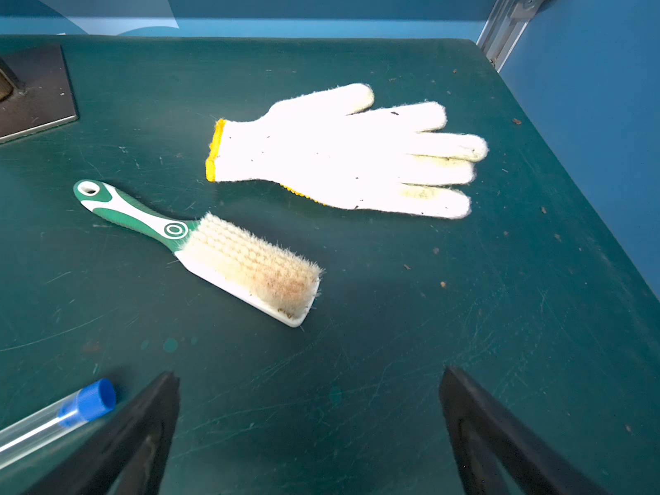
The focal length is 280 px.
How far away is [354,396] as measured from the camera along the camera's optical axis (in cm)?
16.1

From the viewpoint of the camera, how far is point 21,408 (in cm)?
13.5

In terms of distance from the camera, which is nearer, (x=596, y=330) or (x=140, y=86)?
(x=596, y=330)

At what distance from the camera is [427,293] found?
0.20 m

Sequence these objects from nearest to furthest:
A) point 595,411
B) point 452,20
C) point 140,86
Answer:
point 595,411, point 140,86, point 452,20

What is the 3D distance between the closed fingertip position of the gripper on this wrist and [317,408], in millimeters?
68

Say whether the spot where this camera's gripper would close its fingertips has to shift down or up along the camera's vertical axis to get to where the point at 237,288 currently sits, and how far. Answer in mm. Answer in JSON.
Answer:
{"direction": "up", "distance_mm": 23}

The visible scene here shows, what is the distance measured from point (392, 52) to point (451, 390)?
379 mm

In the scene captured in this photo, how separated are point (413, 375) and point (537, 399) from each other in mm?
70

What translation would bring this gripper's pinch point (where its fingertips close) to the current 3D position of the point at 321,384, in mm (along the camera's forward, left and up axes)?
(64, 2, -26)

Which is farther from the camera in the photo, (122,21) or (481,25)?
(481,25)

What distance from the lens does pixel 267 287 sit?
0.509ft

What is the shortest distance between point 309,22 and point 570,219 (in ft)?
1.14

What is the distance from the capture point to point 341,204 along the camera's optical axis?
21.4cm

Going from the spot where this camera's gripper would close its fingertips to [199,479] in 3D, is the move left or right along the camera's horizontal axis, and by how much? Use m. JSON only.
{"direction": "left", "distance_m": 0.060}

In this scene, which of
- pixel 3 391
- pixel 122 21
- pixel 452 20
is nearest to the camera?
pixel 3 391

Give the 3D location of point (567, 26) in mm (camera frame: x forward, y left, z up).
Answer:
(310, -254, 222)

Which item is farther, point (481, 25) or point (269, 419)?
point (481, 25)

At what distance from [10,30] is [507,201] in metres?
0.59

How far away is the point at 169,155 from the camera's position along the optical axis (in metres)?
0.23

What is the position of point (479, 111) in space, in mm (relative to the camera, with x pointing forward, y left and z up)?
(308, -159, 137)

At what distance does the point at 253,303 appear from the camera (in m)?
0.16

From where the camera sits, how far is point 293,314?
16.0 cm

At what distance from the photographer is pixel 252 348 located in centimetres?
16.4

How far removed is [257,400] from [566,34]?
44.4 cm

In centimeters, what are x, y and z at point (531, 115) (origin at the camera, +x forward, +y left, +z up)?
(35.4, -24.3, 15.1)

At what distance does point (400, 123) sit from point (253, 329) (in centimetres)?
20.3
